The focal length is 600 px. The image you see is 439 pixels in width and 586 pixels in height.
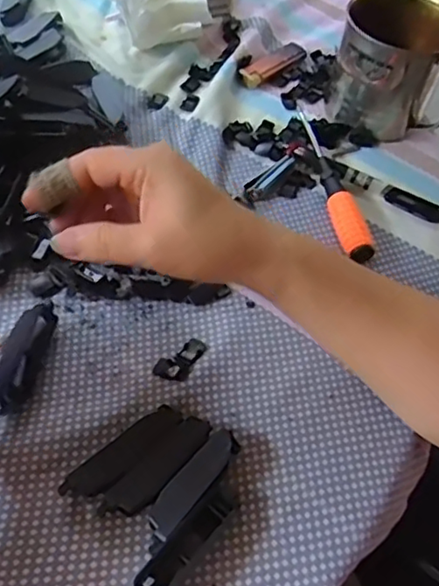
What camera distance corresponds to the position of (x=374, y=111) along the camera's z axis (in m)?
0.513

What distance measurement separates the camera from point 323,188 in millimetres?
478

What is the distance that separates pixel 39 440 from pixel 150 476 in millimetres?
65

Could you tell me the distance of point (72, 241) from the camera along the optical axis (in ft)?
0.999

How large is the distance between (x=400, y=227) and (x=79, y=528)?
31.7 centimetres

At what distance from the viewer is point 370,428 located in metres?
0.369

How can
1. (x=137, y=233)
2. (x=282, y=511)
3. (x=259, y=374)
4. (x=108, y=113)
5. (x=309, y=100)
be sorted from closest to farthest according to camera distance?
(x=137, y=233) → (x=282, y=511) → (x=259, y=374) → (x=108, y=113) → (x=309, y=100)

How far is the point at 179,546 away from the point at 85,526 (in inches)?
2.00

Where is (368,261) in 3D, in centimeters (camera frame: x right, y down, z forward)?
(11.0, -2.4, 44.7)

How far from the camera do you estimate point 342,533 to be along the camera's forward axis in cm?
33.0

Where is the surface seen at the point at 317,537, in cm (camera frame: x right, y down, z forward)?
(5.3, 13.2, 32.7)

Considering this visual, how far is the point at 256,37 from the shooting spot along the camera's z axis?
1.935ft

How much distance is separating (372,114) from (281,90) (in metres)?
0.093

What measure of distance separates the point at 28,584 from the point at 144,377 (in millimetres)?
127

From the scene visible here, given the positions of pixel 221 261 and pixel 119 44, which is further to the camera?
pixel 119 44

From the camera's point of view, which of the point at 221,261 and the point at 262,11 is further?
the point at 262,11

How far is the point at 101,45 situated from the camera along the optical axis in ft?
1.872

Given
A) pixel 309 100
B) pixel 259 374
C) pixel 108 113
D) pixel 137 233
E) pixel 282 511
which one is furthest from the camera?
pixel 309 100

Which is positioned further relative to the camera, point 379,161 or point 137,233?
point 379,161

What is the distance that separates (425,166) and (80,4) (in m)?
0.377

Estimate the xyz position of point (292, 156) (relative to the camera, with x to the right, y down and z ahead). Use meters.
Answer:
(0.060, -0.113, 0.502)

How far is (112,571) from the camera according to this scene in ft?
1.008

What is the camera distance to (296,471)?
346 mm
